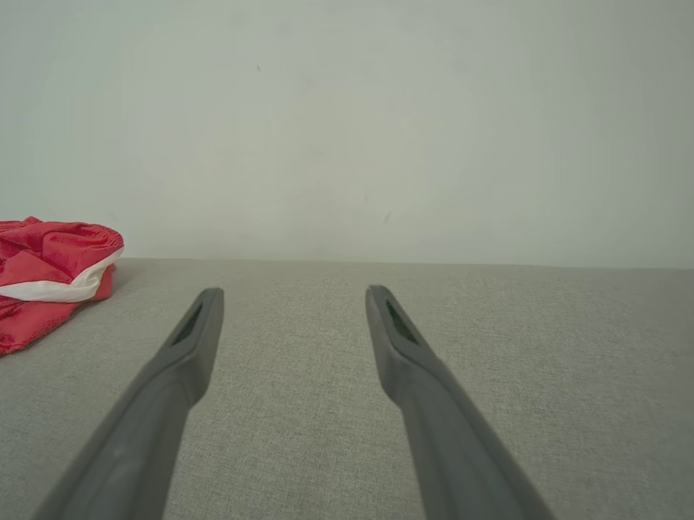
Which is nearer in depth, the spot at pixel x=394, y=156 or the spot at pixel x=248, y=315?
Answer: the spot at pixel x=248, y=315
Looking at this photo, what's the depth of the garment near x=14, y=289? (in cm) Roughly is fine.
Answer: about 34 centimeters
So how far away from us is the spot at pixel x=74, y=426 in this picture? (in cm) Roughly is fine.
Answer: about 23 centimeters
